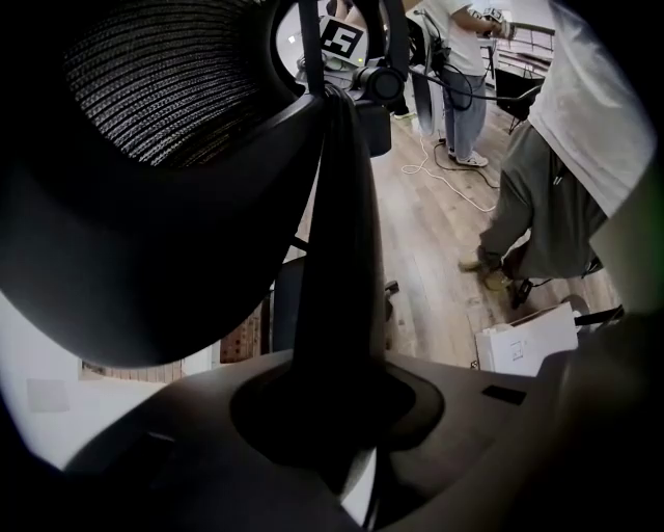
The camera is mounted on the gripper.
Point (255, 317) appears at a camera distance of 121.4 cm.
Point (412, 159) appears at a camera distance of 132.2 cm.
Point (433, 156) appears at a camera distance of 120.9 cm.
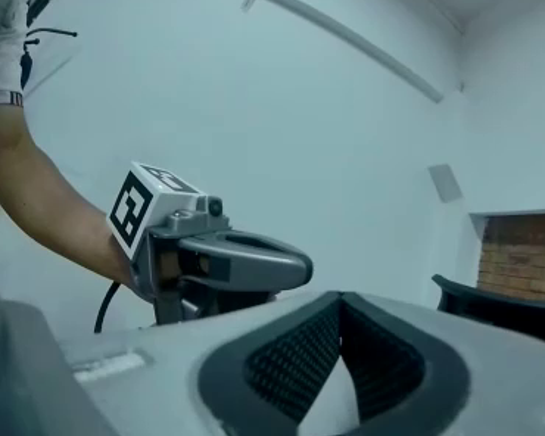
Point (287, 170) appears at a camera distance of 93.9 cm.
Point (420, 96) appears at a camera distance of 104.5 cm.
Point (333, 193) appears at a camera distance of 97.5 cm.
